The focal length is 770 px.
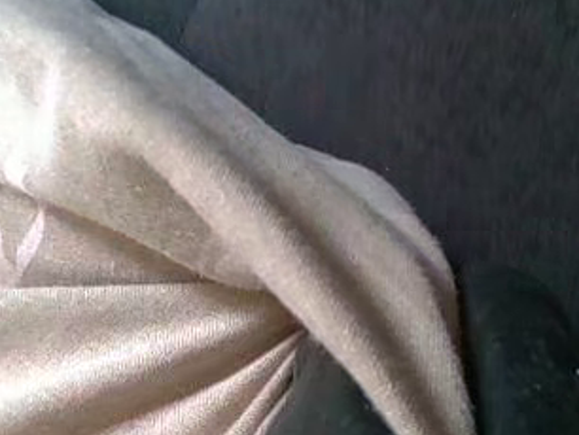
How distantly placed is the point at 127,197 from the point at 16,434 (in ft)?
0.114

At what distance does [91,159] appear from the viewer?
3.69 inches

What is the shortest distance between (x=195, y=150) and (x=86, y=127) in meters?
0.017

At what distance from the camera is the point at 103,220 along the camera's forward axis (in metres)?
0.098

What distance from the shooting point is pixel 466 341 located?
0.071 m

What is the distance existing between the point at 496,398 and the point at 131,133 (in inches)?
2.00

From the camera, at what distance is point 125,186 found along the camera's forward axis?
92mm

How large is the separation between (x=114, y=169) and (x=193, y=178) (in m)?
0.013

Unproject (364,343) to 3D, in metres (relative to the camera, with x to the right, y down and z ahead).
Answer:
(0.007, 0.011, 0.066)

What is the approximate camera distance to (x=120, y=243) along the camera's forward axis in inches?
4.01

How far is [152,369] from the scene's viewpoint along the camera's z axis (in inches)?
3.76

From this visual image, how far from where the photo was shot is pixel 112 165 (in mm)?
92

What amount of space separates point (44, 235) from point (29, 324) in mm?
12

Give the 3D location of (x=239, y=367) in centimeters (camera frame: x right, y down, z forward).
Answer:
(-0.6, 1.9, 9.4)

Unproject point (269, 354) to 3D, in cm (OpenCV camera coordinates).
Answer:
(-0.2, 1.7, 9.3)

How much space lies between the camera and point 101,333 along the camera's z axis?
99 mm

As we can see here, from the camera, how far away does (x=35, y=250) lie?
10.7 cm
